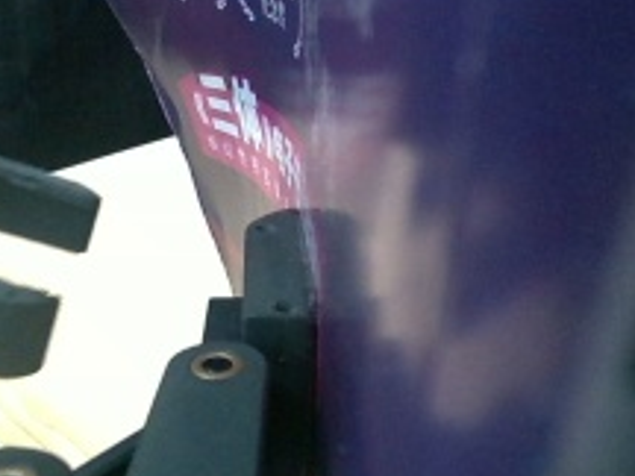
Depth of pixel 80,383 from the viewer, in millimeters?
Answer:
Pixel 80,383 sits about 340 mm away.
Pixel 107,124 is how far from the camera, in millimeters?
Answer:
It's roughly 1400 mm from the lens.
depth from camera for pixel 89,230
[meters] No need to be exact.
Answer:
That's 0.23 m.
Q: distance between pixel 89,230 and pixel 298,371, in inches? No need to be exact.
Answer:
Roughly 6 in.
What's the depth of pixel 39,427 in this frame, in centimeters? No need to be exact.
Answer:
The camera is 31 cm from pixel 39,427.
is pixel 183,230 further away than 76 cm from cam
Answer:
nope
